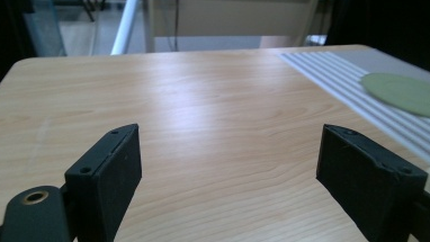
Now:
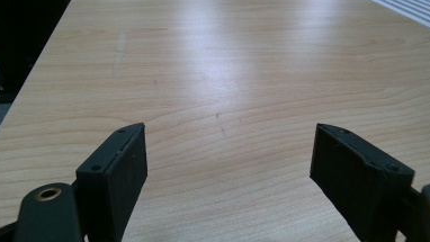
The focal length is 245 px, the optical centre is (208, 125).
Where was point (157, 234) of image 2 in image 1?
out of view
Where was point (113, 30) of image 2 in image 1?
[38, 116]
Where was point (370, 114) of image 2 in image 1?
[257, 197]
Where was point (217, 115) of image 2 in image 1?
hidden
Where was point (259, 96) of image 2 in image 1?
[161, 186]
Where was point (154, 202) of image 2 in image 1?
out of view
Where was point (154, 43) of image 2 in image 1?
[76, 129]
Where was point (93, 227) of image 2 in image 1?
on the gripper
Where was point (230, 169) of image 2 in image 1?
out of view
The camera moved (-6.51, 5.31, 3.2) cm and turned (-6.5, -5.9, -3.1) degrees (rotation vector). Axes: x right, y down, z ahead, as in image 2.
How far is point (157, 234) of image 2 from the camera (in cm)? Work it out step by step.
Same point in image 1: out of view, so can't triangulate
Depth by eye: about 12.0 cm
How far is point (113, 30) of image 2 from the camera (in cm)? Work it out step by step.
Same point in image 1: (38, 116)
Lens distortion: small
Without the rotation = (38, 116) rotated by (6.5, 5.9, 3.1) degrees = (73, 81)
Disparity in y = 81 - 30 = 51 px
Pixels from centre = 81 - 125 = -44 px
Depth = (focal length * move down - pixels from centre * move ahead) / disparity = (245 * 5.31 - (-44) * 3.2) / 51 = (1300.95 - (-140.8)) / 51 = 1441.75 / 51 = 28.3 cm
